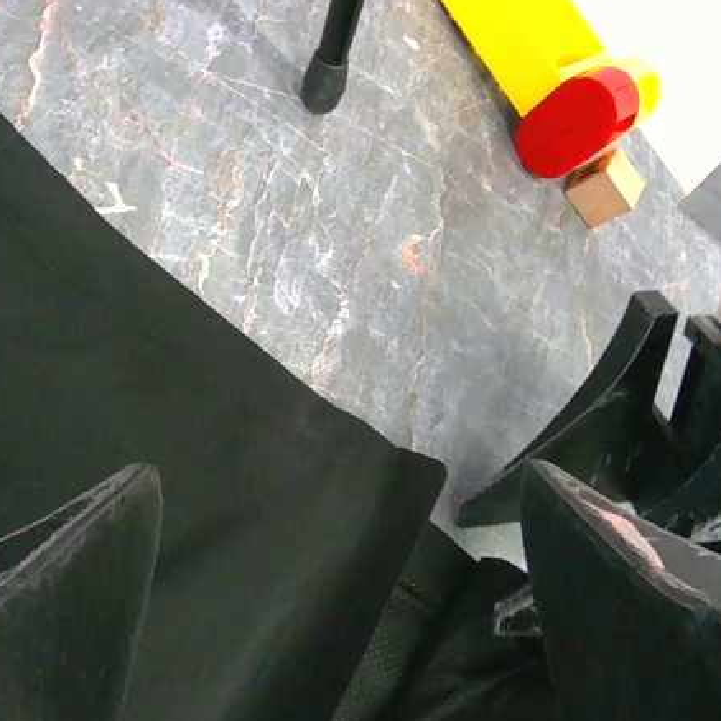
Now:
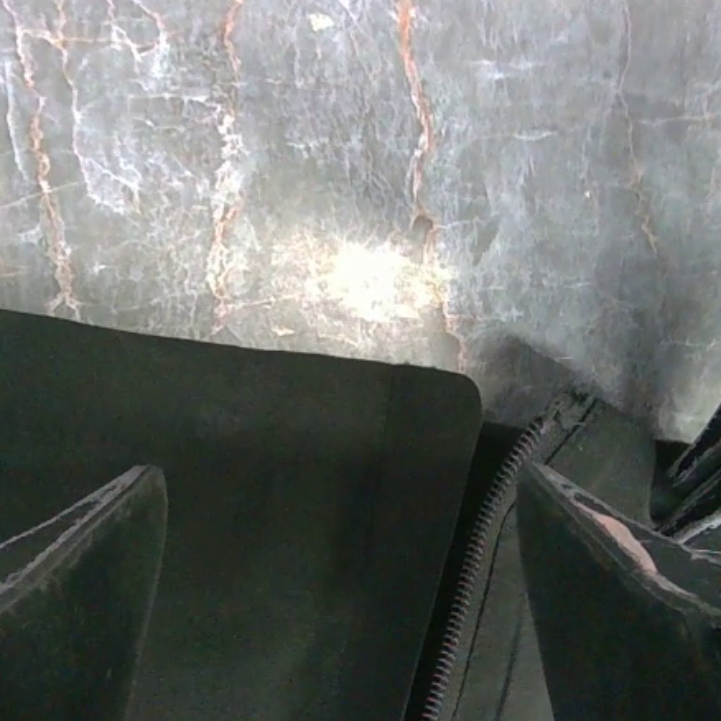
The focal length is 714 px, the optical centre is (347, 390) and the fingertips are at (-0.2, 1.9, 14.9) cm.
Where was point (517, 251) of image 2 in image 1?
[449, 432]
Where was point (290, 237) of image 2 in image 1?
[355, 369]
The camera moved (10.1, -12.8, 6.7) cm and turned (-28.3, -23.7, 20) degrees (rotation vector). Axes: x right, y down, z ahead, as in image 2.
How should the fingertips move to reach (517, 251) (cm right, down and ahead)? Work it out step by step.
Match in image 1: (449, 432)
Lens distortion: small
With the camera's turn undone = (449, 432) rotated by (28.3, 23.7, -20) degrees = (764, -84)
Parallax in y = -84 − 251 = -335 px
Pixels from centre = -84 − 390 = -474 px
Depth = (focal length × move down − pixels from centre × move ahead) / parallax = (714 × (-12.8) − (-474) × 6.7) / (-335) = (-9139.2 − (-3175.8)) / (-335) = -5963.4 / (-335) = 17.8 cm
Right of the camera = (x − centre x) × depth / focal length = (517 − 347) × 17.8 / 714 = 4.2 cm
Down from the camera = (y − centre y) × depth / focal length = (251 − 390) × 17.8 / 714 = -3.5 cm
From the fingertips = (right, down, depth) − fingertips = (4.2, -3.5, 17.8) − (-0.2, 1.9, 14.9) = (4.4, -5.4, 2.9) cm
Between the fingers? no
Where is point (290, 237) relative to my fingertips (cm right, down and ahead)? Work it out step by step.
Match in image 1: (355, 369)
Lens distortion: small
With the camera's turn undone = (355, 369) rotated by (28.3, 23.7, -20) degrees = (613, -107)
Parallax in y = -107 − 237 = -344 px
Pixels from centre = -107 − 390 = -497 px
Depth = (focal length × move down − pixels from centre × move ahead) / parallax = (714 × (-12.8) − (-497) × 6.7) / (-344) = (-9139.2 − (-3329.9)) / (-344) = -5809.3 / (-344) = 16.9 cm
Right of the camera = (x − centre x) × depth / focal length = (290 − 347) × 16.9 / 714 = -1.3 cm
Down from the camera = (y − centre y) × depth / focal length = (237 − 390) × 16.9 / 714 = -3.6 cm
From the fingertips = (right, down, depth) − fingertips = (-1.3, -3.6, 16.9) − (-0.2, 1.9, 14.9) = (-1.1, -5.5, 2.0) cm
Between the fingers? no
